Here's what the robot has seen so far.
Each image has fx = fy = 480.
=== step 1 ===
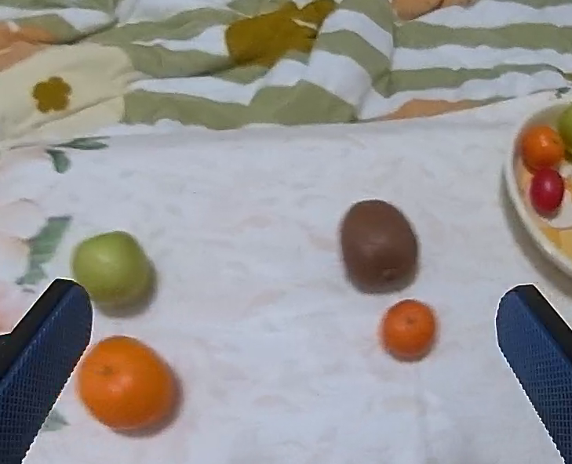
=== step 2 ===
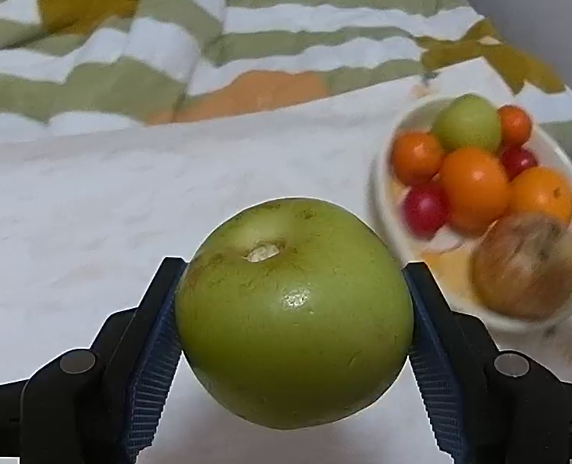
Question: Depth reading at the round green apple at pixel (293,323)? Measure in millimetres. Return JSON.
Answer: {"estimate_mm": 84}

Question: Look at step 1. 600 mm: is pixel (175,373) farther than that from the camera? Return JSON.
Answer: {"estimate": false}

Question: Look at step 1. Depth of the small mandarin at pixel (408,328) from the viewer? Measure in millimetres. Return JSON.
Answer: {"estimate_mm": 283}

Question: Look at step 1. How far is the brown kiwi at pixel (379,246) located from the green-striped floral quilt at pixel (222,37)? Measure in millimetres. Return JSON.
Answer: {"estimate_mm": 575}

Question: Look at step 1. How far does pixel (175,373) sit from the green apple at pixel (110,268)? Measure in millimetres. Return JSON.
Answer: {"estimate_mm": 79}

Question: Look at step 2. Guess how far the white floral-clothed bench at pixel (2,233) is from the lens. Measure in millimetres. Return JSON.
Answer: {"estimate_mm": 271}

